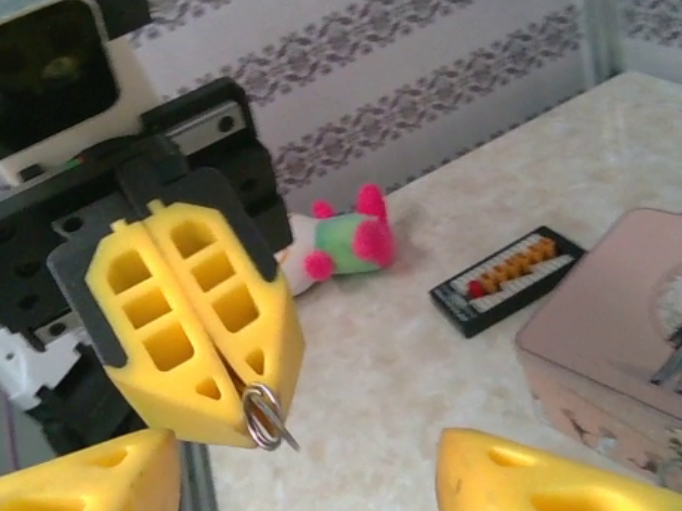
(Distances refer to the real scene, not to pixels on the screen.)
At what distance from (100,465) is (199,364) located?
0.065 meters

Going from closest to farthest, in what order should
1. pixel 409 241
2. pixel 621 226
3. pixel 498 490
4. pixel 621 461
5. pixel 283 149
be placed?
1. pixel 498 490
2. pixel 621 461
3. pixel 621 226
4. pixel 409 241
5. pixel 283 149

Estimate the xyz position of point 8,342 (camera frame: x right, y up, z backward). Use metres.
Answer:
(-0.266, -0.070, -0.450)

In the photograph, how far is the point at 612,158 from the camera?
2.272 ft

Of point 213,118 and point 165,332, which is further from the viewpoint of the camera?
point 213,118

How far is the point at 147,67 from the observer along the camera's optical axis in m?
0.694

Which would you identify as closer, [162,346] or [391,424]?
[162,346]

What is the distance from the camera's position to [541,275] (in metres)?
0.566

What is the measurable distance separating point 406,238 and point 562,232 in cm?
17.9

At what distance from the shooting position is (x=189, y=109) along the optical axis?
0.597ft

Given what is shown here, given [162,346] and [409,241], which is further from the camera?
[409,241]

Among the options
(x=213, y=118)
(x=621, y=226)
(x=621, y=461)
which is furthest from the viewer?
(x=621, y=226)

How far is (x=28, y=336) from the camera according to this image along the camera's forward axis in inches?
7.36

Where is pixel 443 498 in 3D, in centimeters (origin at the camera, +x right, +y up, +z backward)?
(1.6, -3.7, -9.1)

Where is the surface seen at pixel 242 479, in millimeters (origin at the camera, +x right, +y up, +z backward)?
(-89, -201, -527)

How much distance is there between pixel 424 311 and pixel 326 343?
109 mm

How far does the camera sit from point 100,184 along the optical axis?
16.3 cm

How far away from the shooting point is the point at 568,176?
2.292ft

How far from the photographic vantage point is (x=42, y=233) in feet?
0.530

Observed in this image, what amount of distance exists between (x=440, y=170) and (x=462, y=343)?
0.321m

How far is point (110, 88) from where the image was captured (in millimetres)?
145

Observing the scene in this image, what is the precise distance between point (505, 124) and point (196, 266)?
2.691 feet

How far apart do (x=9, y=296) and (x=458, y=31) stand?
75.4cm
